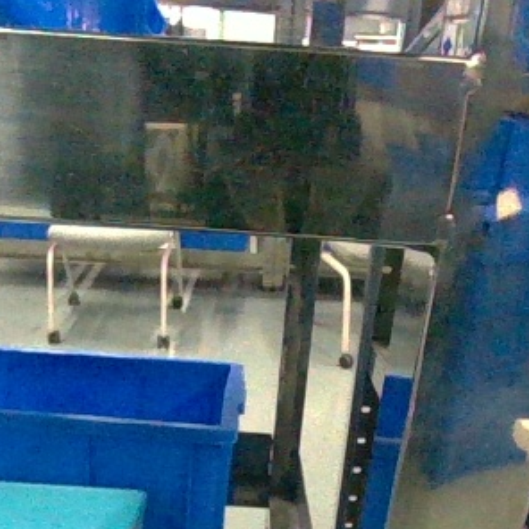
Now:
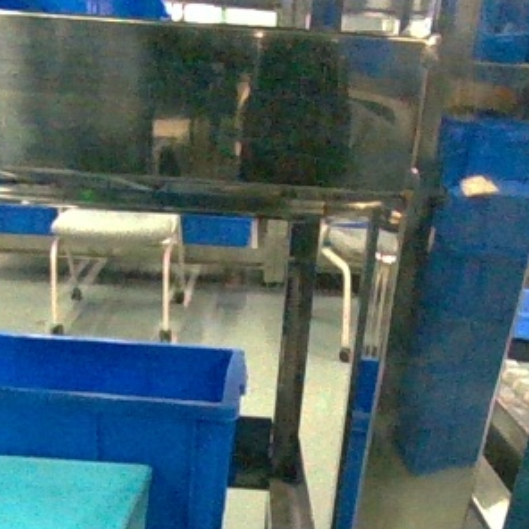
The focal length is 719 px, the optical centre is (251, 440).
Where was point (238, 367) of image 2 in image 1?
[237, 384]
